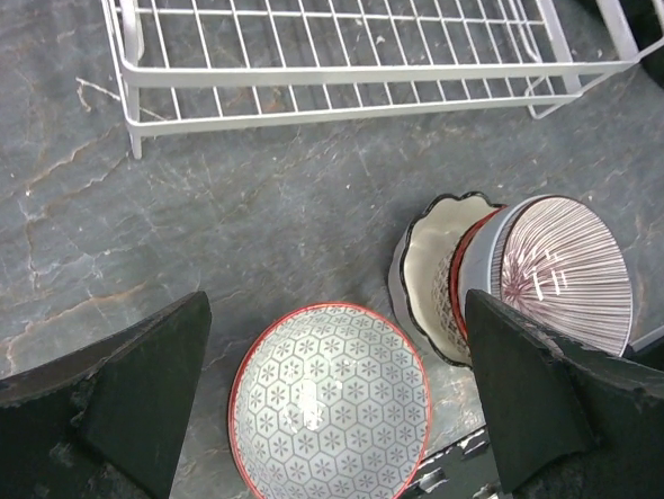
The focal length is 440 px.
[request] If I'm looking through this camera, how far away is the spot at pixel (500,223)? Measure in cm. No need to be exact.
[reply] about 25 centimetres
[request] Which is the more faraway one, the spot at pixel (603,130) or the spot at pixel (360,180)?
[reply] the spot at pixel (603,130)
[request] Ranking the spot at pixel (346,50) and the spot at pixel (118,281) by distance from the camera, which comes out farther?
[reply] the spot at pixel (346,50)
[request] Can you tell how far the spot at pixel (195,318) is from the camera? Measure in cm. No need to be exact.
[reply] about 13 centimetres
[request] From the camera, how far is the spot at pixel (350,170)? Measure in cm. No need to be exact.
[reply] about 36 centimetres
